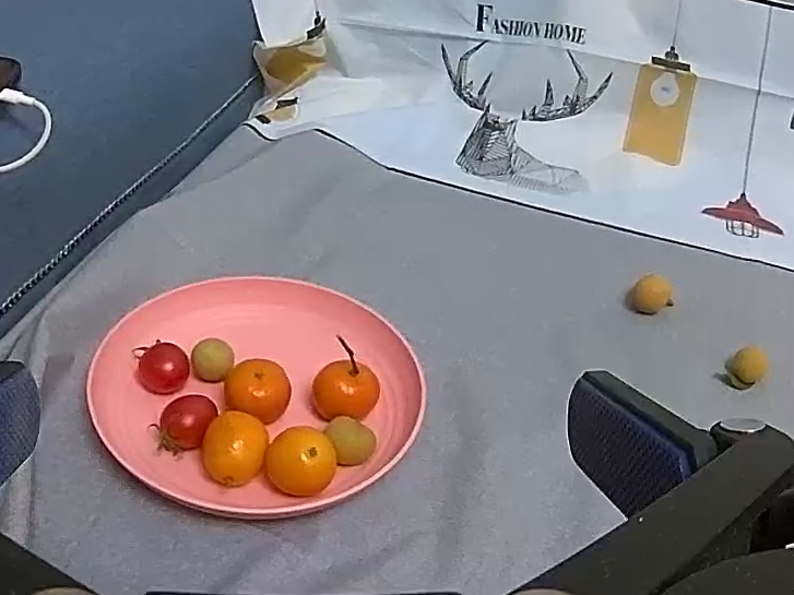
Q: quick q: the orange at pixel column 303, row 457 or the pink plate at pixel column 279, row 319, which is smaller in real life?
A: the orange
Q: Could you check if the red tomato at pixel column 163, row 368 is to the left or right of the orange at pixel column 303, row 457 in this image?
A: left
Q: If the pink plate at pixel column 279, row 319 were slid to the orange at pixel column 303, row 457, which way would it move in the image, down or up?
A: down
